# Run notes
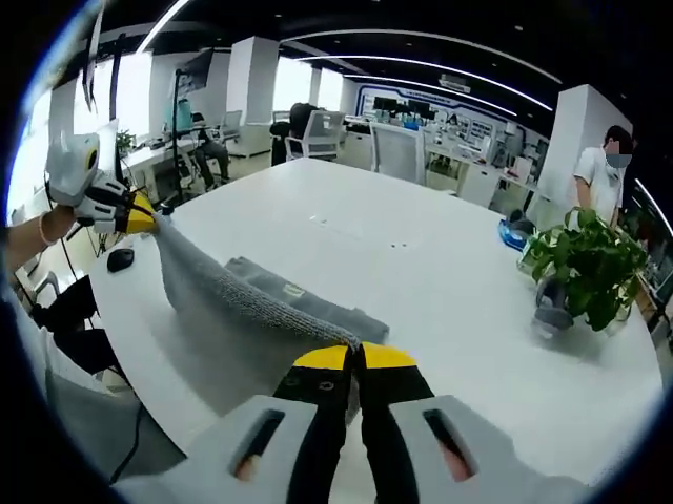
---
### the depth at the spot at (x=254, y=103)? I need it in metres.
Around 3.42 m.

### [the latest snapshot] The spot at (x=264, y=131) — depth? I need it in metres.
Around 3.66 m.

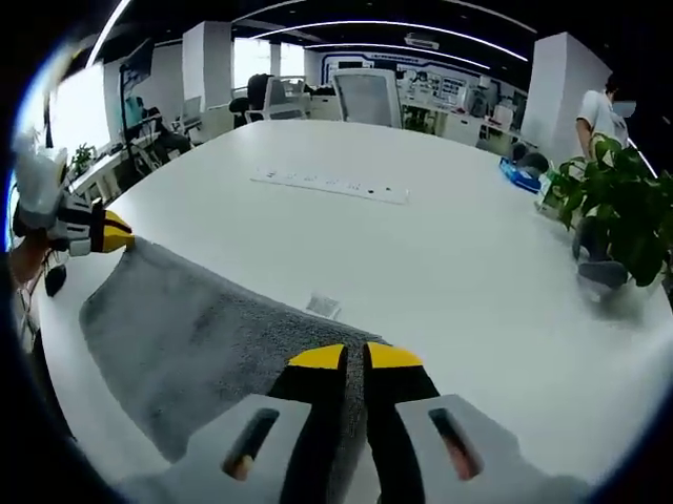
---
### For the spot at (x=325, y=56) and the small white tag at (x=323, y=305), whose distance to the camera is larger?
The spot at (x=325, y=56).

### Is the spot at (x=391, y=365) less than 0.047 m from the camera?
No.

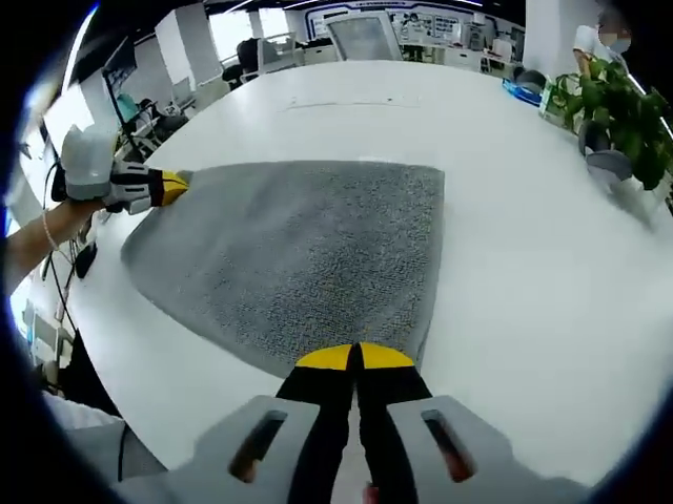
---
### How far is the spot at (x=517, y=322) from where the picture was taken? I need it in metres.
Around 0.12 m.

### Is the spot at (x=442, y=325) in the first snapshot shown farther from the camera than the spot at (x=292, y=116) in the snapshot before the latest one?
No.

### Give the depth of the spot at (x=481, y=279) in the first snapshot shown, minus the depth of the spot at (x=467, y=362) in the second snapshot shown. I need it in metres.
0.32 m.

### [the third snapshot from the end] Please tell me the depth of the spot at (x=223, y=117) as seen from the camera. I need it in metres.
Around 3.08 m.

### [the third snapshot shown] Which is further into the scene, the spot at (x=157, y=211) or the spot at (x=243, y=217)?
The spot at (x=157, y=211).

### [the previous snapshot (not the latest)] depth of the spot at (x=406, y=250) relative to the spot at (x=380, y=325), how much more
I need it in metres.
Around 0.08 m.

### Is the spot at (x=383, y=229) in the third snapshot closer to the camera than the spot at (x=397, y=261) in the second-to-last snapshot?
Yes.

